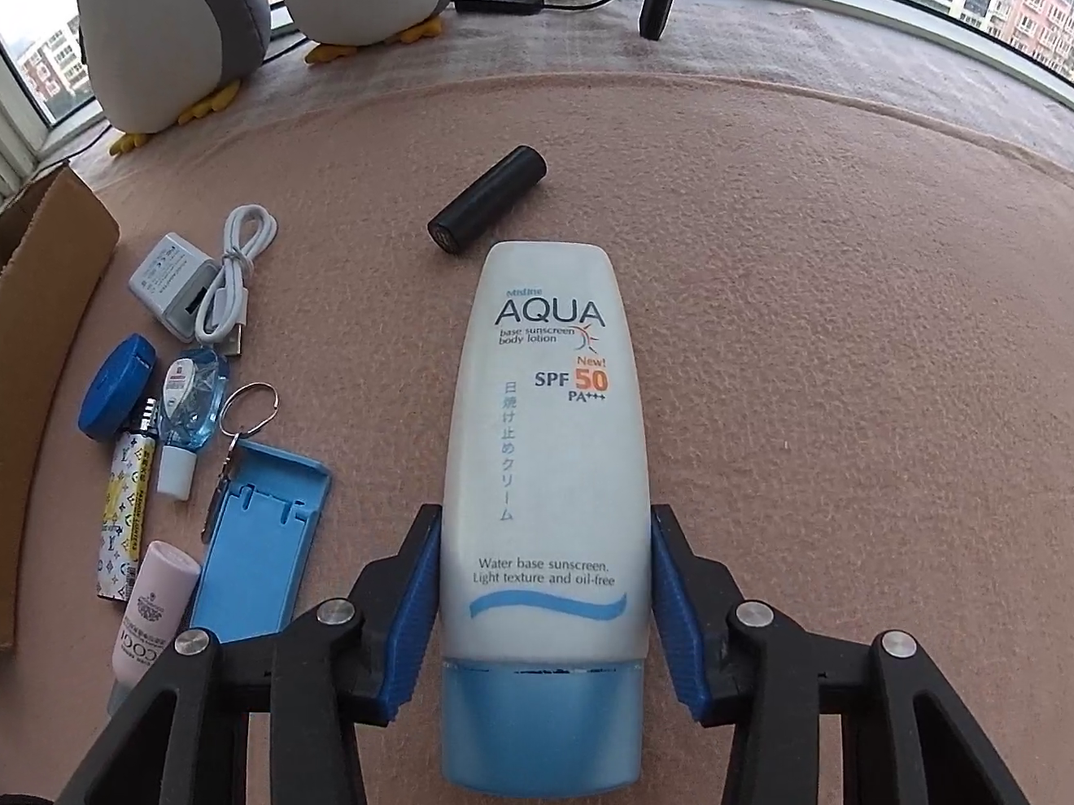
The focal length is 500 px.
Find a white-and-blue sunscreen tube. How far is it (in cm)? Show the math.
Pixel: (547, 474)
Opposite edges: (443, 518), (649, 521)
Size in pixels = √((649 − 443)² + (521 − 518)²) = 206 px
Real size ≈ 4.4 cm
Depth = focal length × real size ÷ size in pixels = 500 × 4.4 ÷ 206 = 10.7 cm
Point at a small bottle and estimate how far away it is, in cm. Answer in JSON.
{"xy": [199, 375], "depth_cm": 14.8}
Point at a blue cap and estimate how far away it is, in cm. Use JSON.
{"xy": [539, 731], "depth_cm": 8.0}
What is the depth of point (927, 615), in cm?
10.8
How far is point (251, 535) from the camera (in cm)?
13.4
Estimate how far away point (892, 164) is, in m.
0.193
